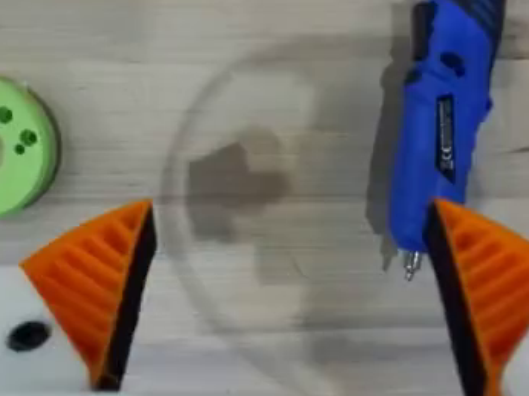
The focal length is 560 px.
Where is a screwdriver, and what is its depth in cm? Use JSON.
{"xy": [456, 19], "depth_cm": 32.6}
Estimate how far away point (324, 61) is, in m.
0.361
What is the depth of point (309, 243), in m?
0.375
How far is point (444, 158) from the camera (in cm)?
32.8
